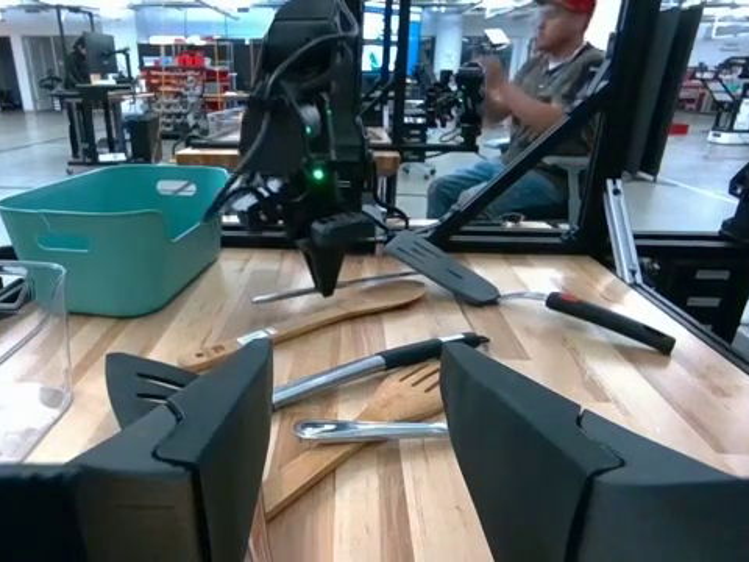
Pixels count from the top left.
Estimate how much forward motion is left before the fingertips draw level with the silvery metal handle at 314,430. Tell me briefly. 20.1cm ahead.
Looking at the image, is the silvery metal handle at 314,430 situated on the gripper's left or right? Tell me briefly. Left, as far as I can tell.
